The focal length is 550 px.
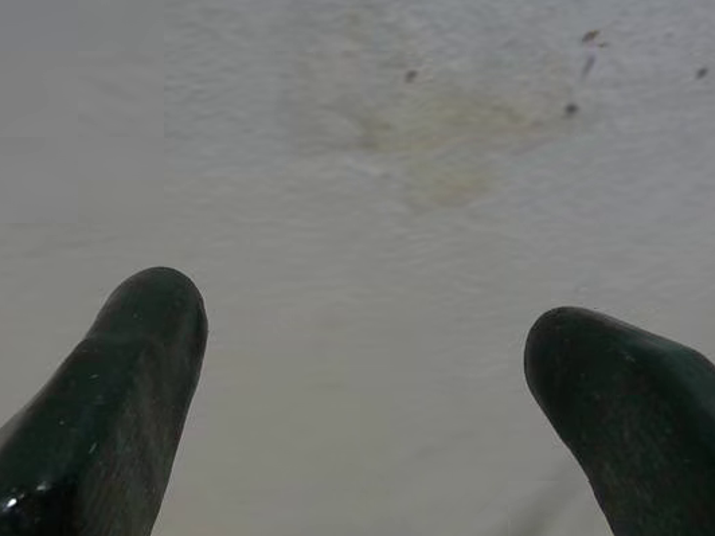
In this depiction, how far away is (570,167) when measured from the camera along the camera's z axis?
0.755 feet

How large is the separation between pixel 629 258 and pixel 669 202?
3.0cm

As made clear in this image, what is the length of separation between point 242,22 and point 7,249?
12.8cm

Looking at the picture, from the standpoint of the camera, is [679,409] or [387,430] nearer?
[679,409]

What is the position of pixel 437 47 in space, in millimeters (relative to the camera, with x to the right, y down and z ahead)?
(28, -77, 196)

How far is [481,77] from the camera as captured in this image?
204 millimetres

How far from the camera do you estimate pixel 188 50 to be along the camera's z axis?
0.602 feet

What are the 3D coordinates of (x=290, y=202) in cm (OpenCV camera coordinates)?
(-2.7, -2.6, 22.0)

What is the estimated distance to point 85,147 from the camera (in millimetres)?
195

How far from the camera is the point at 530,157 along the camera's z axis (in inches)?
8.86

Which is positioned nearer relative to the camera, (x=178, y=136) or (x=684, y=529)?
(x=684, y=529)

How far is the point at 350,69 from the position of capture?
19.6cm

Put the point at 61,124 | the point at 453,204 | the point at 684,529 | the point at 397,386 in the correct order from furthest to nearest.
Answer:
1. the point at 397,386
2. the point at 453,204
3. the point at 61,124
4. the point at 684,529

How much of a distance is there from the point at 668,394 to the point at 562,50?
0.167 meters

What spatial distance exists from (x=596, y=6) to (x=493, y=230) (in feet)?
0.298

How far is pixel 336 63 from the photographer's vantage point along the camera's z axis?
0.636 ft

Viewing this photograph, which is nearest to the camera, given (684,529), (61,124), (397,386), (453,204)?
(684,529)

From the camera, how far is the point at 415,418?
299mm

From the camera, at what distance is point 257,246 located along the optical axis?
229 mm

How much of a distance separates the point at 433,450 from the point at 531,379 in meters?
0.227

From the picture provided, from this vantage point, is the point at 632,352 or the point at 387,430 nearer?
the point at 632,352

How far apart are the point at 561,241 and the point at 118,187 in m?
0.188

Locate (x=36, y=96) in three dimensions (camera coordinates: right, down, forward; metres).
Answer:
(-0.109, -0.058, 0.183)
